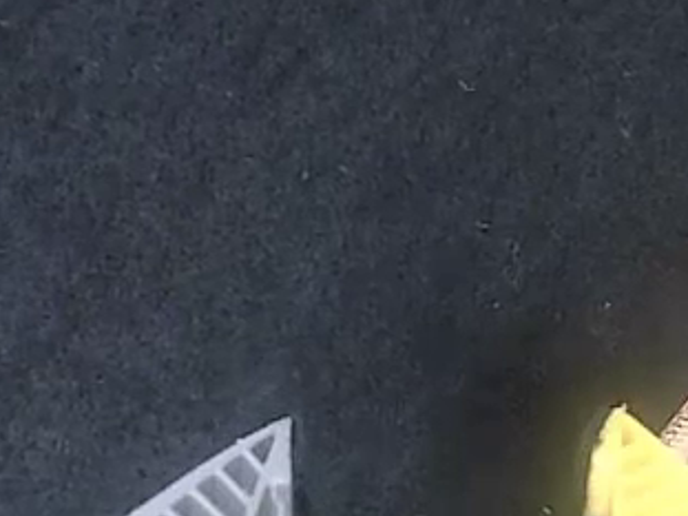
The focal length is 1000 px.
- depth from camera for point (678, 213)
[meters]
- 0.165 meters
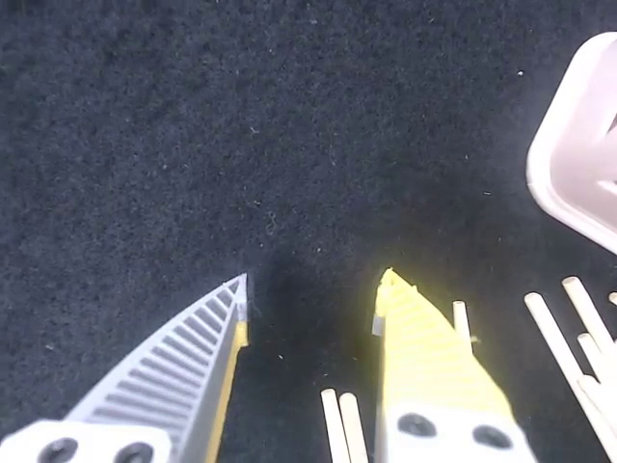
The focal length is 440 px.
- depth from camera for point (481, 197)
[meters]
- 0.154 meters
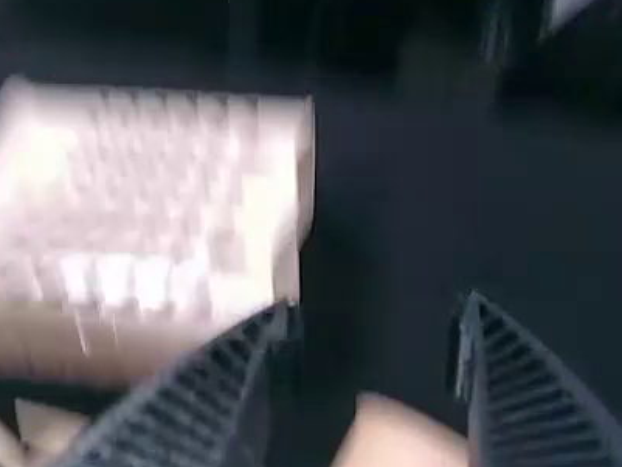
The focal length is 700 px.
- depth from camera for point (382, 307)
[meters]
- 0.358 meters
